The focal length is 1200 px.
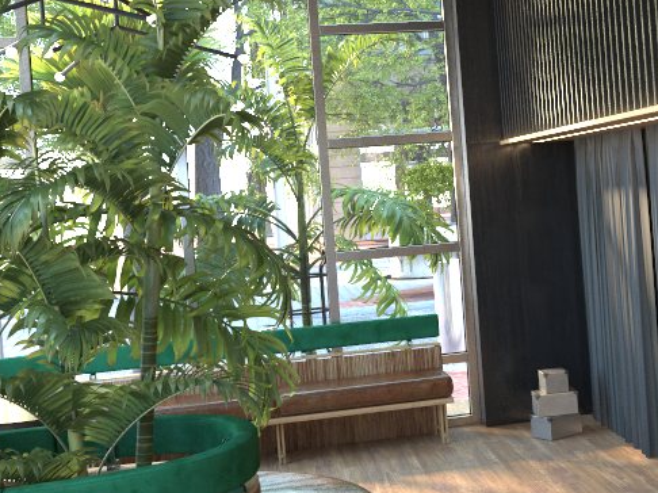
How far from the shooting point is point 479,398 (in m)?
8.85

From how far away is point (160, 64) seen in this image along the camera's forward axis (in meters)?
5.10

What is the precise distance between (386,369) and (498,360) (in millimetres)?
806

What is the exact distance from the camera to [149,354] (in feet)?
17.2

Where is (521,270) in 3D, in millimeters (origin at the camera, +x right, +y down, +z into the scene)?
(1389, 177, 8669)

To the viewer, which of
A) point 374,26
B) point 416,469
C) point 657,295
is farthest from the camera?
point 374,26

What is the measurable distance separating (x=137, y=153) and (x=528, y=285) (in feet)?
13.6

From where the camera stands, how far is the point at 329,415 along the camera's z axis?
817cm

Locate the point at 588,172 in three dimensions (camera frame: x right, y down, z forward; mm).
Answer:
(1781, -507, 8184)

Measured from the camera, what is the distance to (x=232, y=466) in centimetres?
471

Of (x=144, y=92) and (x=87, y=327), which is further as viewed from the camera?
(x=144, y=92)

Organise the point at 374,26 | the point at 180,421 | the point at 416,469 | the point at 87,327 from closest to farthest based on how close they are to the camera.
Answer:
the point at 87,327, the point at 180,421, the point at 416,469, the point at 374,26

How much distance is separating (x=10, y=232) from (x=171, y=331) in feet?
4.77

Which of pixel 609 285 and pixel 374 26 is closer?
pixel 609 285

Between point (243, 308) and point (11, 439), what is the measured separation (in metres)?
1.10

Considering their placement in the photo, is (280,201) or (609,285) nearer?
(609,285)

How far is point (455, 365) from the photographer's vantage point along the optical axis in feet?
29.2

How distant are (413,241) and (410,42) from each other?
4.78 ft

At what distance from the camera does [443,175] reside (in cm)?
884

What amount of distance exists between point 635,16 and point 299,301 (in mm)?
3983

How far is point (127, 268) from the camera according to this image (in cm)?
551

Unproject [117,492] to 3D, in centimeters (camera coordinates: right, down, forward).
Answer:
(-71, 85, 444)

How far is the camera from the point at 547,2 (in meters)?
7.06
